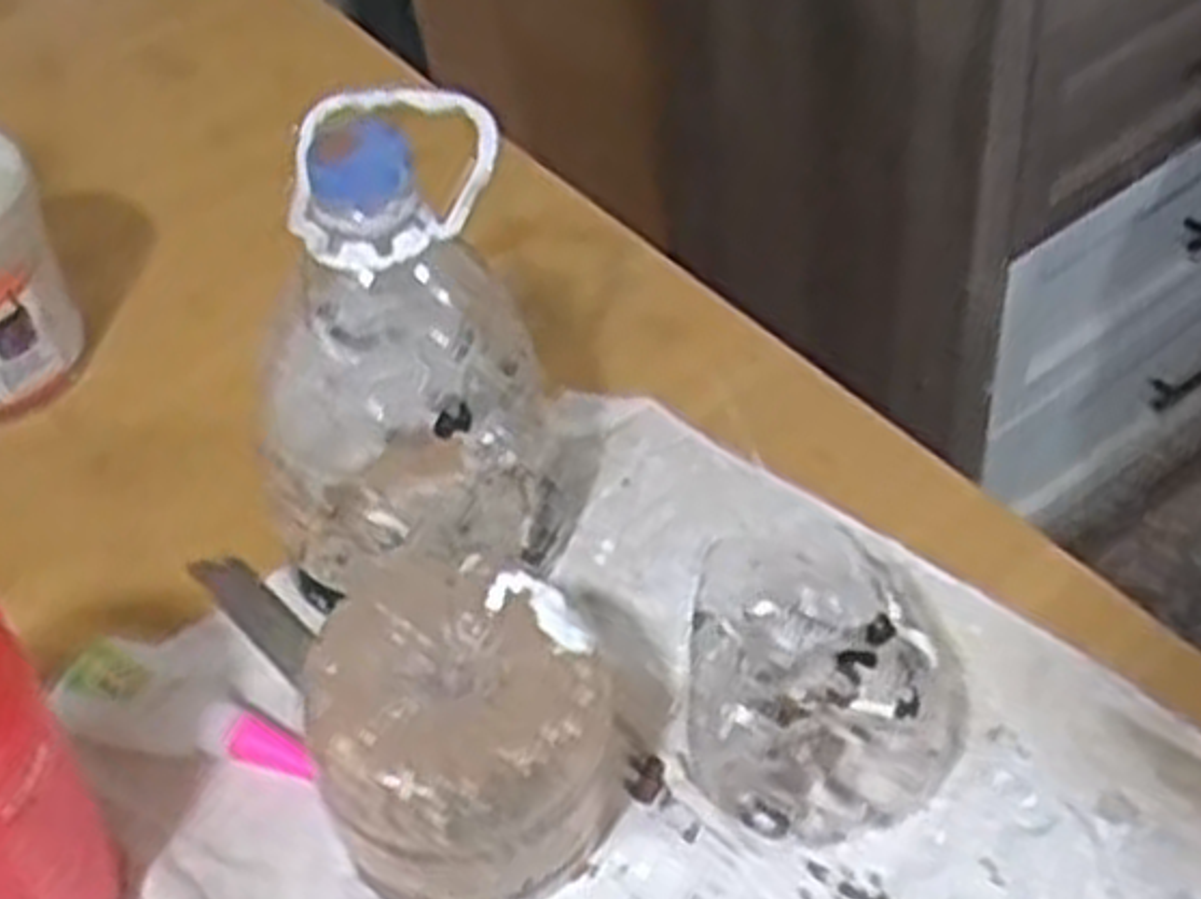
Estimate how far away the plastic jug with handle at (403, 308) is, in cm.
54.6
